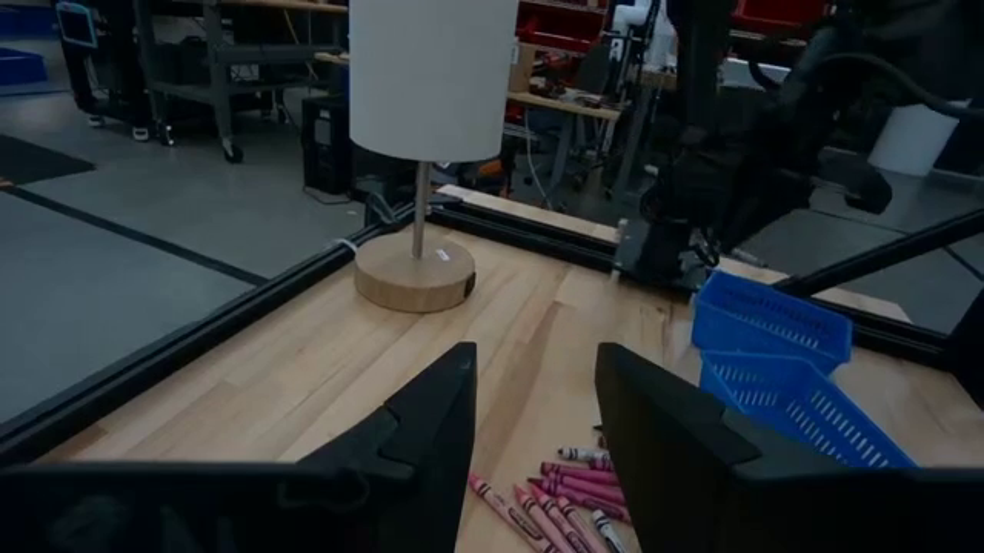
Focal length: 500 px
Report the distance the lamp lies ahead of the fingertips along the gripper's heading. (in cm)
Roughly 36.9 centimeters ahead of the tips.
Report the distance the crayon near (508, 513) lies ahead of the fingertips along the gripper's heading. (in cm)
Roughly 16.7 centimeters ahead of the tips.
The lamp left of the gripper?
yes
Please give the horizontal and the vertical move that line up the jaws with the crayon near (508, 513). (in cm)
It needs 0.2 centimeters left and 21.0 centimeters down.
